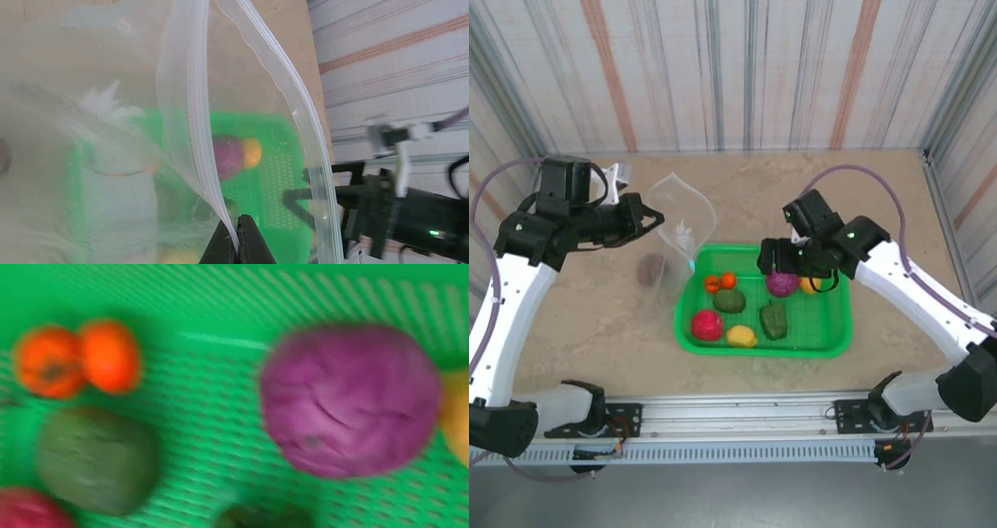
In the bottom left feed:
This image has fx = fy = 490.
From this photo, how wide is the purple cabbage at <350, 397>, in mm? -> To grasp the purple cabbage at <350, 397>, the gripper must open about 73 millimetres.
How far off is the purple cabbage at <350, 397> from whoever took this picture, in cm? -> The estimated depth of the purple cabbage at <350, 397> from the camera is 18.8 centimetres.
